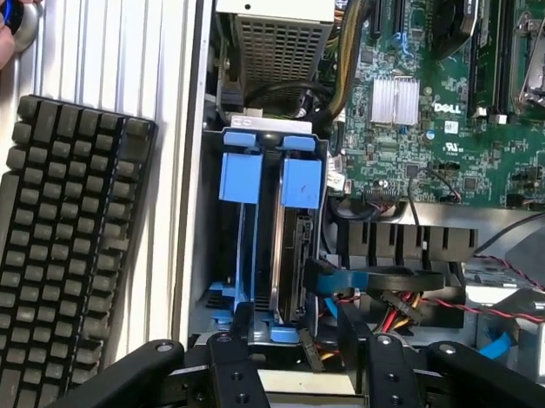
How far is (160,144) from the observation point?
0.34 meters

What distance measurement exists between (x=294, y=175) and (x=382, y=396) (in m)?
0.13

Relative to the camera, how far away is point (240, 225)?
212 mm

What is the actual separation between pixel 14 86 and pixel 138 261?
0.712ft

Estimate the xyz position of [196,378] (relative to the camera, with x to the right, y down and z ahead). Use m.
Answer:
(-0.021, 0.048, 0.093)

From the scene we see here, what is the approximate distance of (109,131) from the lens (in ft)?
1.02

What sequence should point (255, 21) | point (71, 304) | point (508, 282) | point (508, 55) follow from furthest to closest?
point (508, 55), point (71, 304), point (508, 282), point (255, 21)

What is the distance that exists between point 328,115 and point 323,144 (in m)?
0.07

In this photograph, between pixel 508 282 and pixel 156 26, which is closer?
pixel 508 282

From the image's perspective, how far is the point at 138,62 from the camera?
347mm

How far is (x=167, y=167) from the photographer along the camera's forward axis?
0.34m

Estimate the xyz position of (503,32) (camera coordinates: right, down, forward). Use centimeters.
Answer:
(22.3, -16.6, 32.9)

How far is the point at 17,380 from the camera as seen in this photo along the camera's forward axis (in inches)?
12.08

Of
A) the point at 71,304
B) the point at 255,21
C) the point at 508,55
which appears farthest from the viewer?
the point at 508,55

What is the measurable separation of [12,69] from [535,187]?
53.4cm

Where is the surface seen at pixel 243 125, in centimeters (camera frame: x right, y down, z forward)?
(-1.6, -4.3, 18.8)

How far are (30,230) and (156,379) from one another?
0.29 metres

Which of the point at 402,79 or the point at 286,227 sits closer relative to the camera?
the point at 286,227

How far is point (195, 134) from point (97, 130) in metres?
0.19

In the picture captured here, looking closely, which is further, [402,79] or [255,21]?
[402,79]

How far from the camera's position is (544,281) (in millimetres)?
262

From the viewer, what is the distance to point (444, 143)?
0.33 meters

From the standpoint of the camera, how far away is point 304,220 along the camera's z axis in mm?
196
